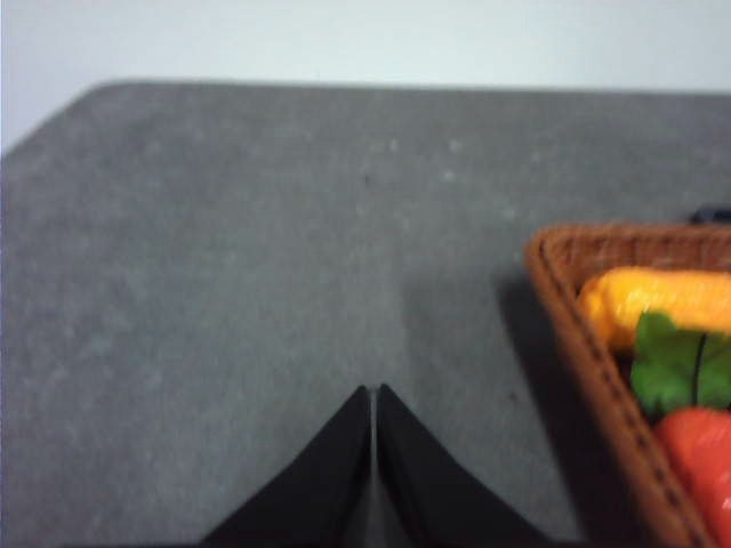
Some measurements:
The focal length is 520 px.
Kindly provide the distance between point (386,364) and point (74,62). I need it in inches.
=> 25.1 inches
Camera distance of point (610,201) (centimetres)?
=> 46.0 centimetres
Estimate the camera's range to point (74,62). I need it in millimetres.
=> 673 millimetres
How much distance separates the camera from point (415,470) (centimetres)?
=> 8.6 centimetres
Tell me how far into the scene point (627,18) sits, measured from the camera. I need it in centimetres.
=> 67.3 centimetres
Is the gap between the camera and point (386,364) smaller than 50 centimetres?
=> Yes
